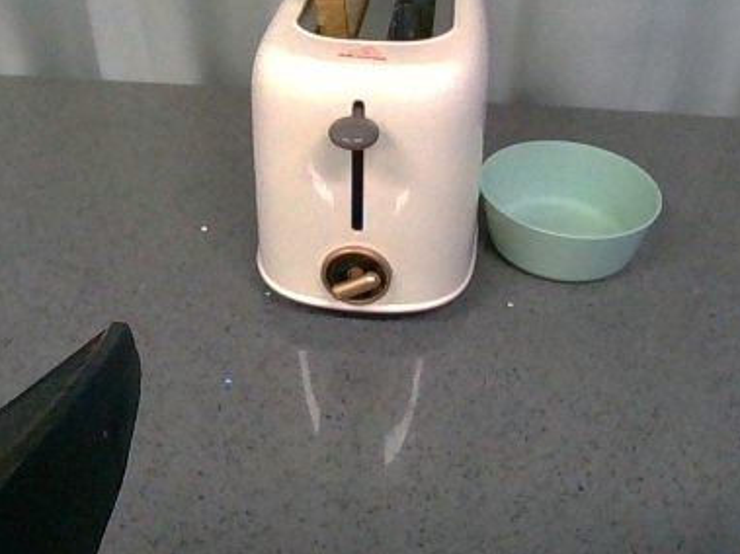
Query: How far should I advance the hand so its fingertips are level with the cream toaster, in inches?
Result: 10.3 inches.
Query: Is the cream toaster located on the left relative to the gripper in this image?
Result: Yes.
